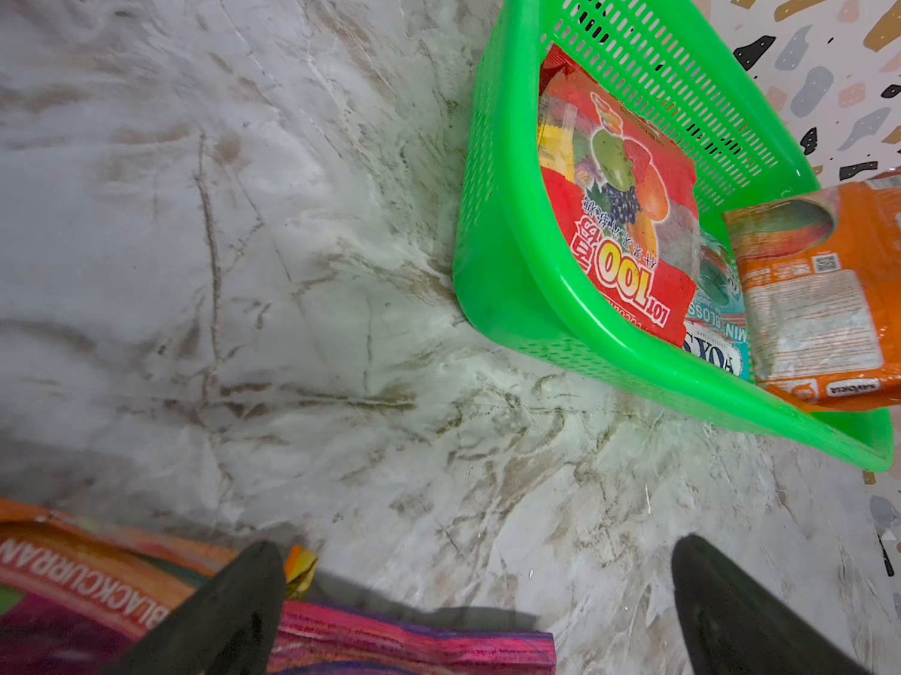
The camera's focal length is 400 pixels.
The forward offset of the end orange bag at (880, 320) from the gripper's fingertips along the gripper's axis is 14.6cm.
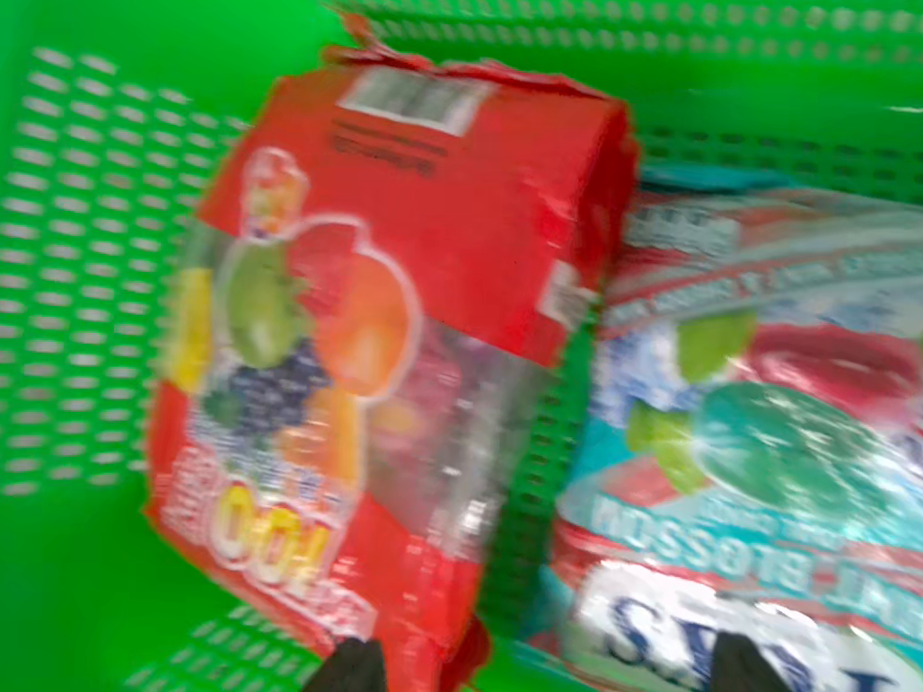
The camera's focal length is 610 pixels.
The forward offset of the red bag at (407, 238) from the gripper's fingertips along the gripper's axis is 9.2cm.
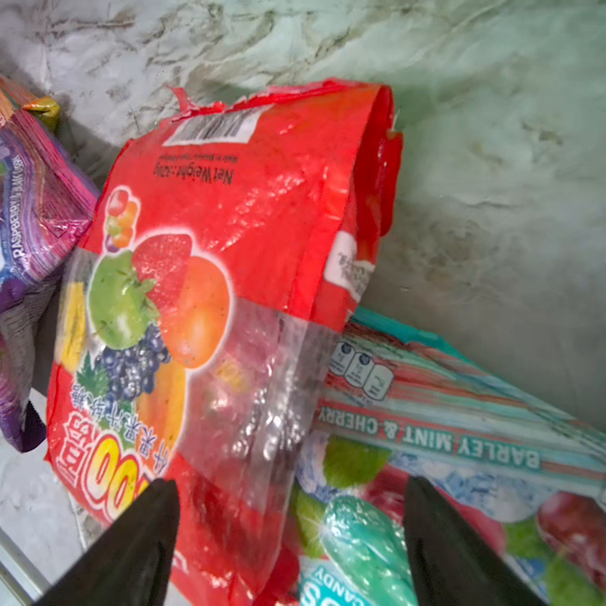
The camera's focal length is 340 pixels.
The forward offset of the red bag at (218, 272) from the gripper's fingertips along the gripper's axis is 3.9cm.
